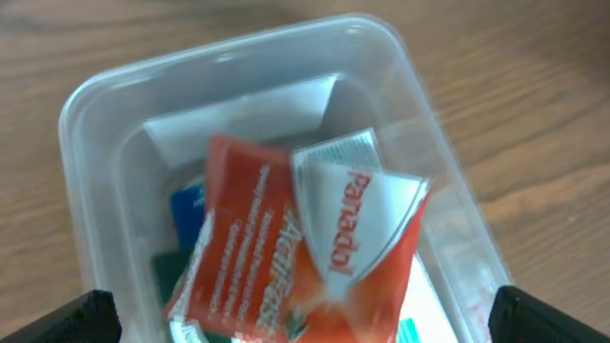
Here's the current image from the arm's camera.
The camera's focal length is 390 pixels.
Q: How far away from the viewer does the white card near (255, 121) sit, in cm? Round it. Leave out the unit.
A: 21
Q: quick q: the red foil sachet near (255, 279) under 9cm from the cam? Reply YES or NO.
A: NO
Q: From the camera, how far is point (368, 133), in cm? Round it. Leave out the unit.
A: 18
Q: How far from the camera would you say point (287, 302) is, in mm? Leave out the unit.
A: 143
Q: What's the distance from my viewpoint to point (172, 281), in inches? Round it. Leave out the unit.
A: 6
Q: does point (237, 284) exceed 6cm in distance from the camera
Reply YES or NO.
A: YES
